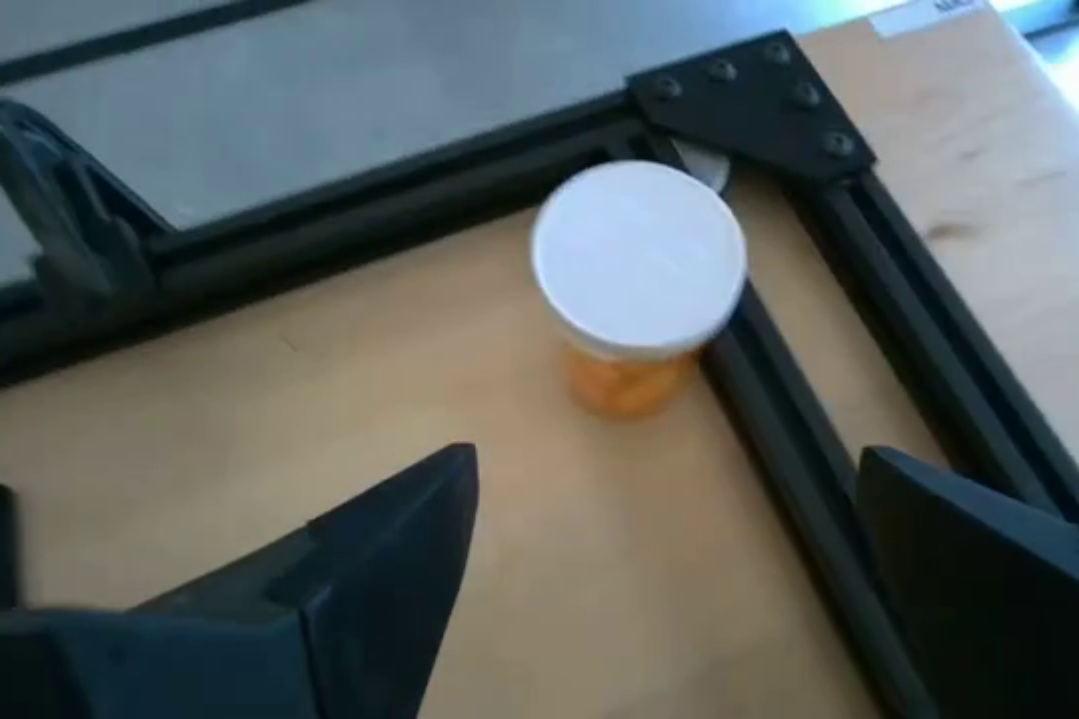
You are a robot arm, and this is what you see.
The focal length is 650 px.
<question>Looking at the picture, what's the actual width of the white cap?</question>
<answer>4.5 cm</answer>
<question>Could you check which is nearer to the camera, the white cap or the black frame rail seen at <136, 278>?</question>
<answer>The white cap</answer>
